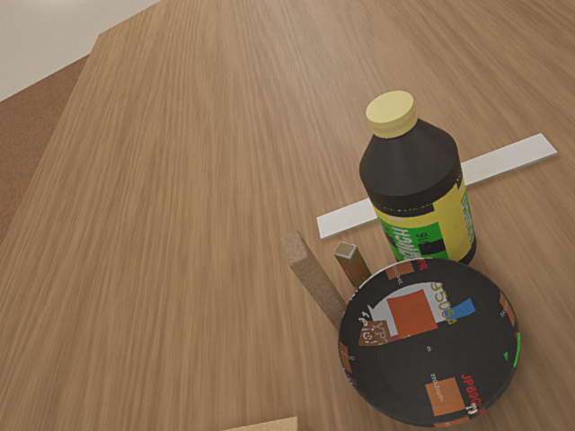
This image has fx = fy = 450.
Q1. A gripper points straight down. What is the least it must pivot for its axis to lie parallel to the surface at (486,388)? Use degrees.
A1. approximately 53°

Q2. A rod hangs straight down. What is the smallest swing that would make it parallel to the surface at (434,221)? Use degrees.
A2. approximately 0°

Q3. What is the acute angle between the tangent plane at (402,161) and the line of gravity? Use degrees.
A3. approximately 35°

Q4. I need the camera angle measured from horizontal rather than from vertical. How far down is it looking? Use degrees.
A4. approximately 42°

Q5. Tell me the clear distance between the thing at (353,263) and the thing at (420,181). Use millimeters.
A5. approximately 25 millimeters

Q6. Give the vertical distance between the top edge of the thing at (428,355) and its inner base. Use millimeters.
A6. approximately 32 millimeters

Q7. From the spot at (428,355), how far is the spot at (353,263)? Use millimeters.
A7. approximately 86 millimeters

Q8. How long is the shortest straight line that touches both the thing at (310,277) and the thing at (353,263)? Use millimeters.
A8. approximately 16 millimeters

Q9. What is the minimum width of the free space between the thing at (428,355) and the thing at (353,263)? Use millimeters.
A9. approximately 15 millimeters

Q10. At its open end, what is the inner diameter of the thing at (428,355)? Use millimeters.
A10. approximately 118 millimeters

